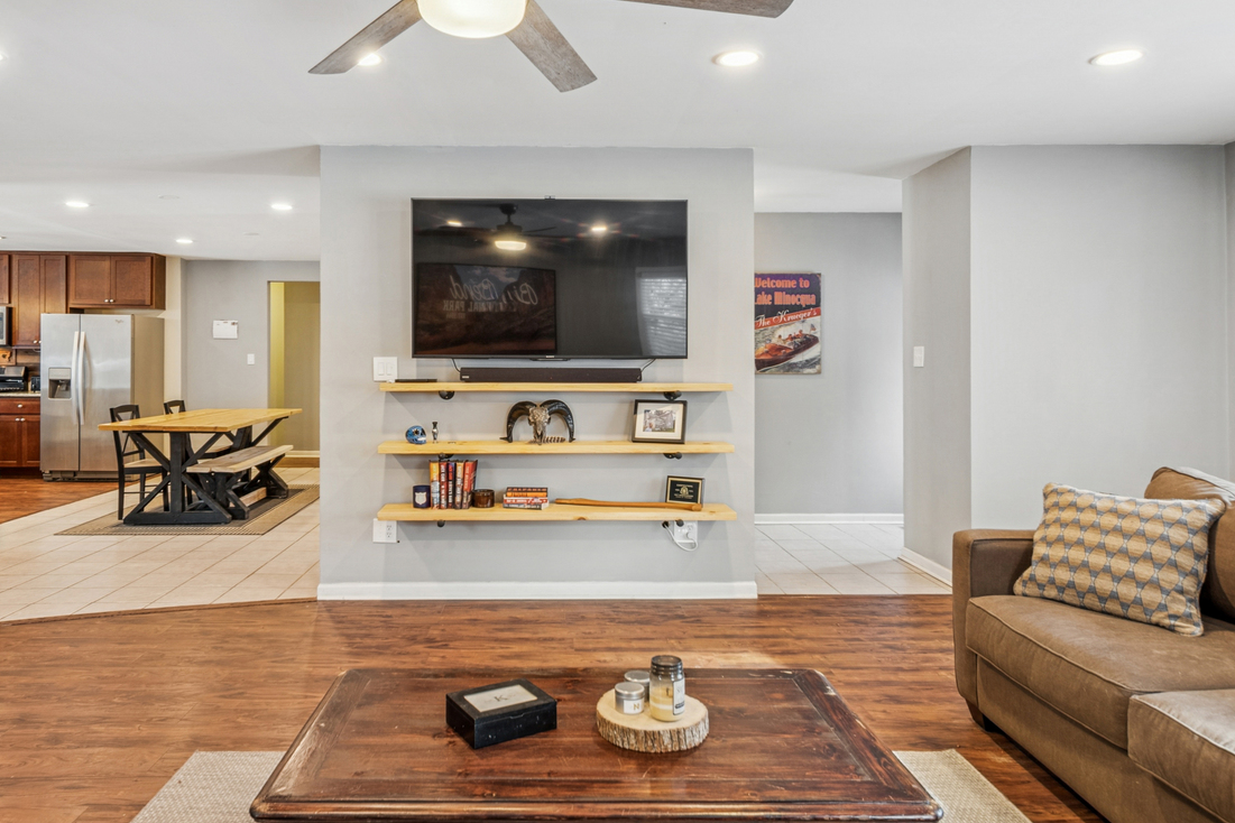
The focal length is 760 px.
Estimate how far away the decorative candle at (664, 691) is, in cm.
154.0
